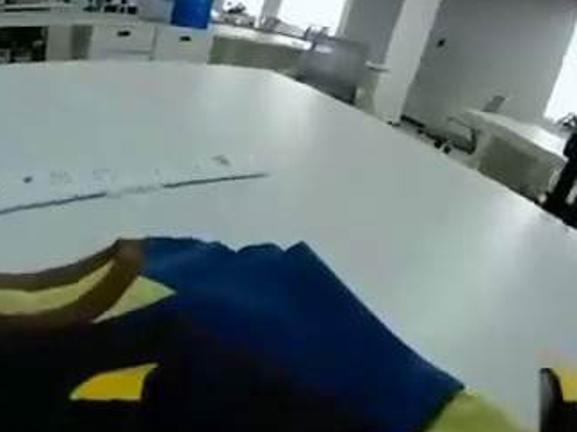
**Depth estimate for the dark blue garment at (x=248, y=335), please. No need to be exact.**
Around 18 cm.

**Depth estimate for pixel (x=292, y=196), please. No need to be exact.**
Around 35 cm.

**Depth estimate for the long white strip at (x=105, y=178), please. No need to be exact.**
Around 30 cm.

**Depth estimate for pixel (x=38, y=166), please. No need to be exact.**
Around 29 cm.

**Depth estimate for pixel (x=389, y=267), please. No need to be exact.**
Around 29 cm.

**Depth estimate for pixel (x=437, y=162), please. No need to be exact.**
Around 60 cm.

